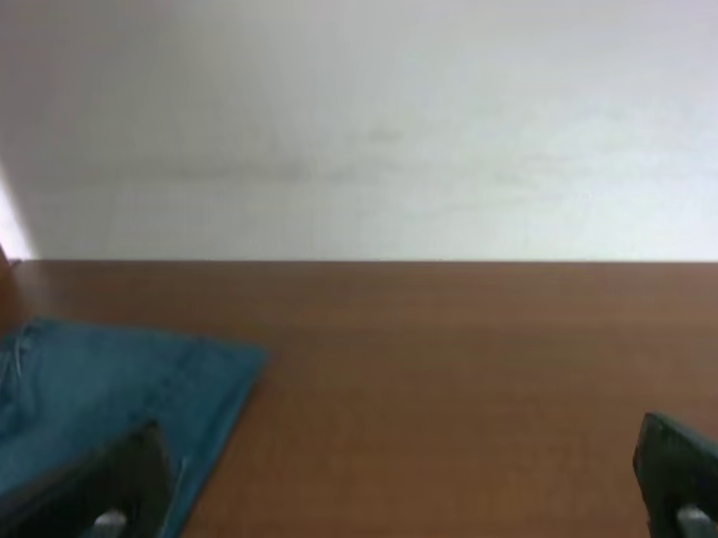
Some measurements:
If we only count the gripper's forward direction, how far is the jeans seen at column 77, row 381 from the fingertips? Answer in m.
Approximately 0.240 metres.
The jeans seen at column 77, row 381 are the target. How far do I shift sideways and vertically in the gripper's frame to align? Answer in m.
The gripper should go 0.267 metres left and 0.182 metres down.
